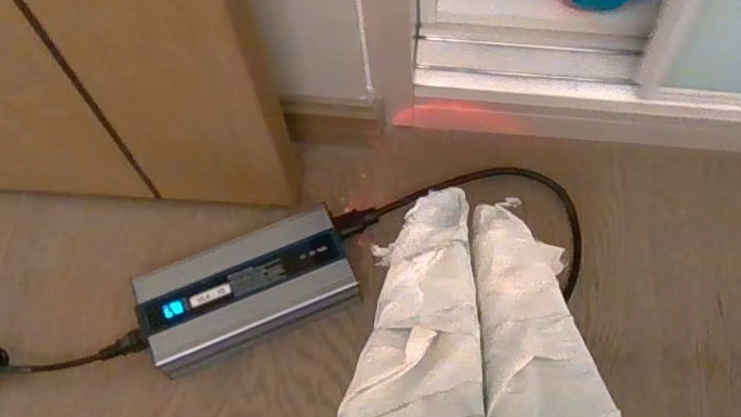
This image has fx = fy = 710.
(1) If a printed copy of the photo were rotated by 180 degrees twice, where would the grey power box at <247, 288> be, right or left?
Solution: left
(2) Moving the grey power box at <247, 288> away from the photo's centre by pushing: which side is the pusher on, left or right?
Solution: right
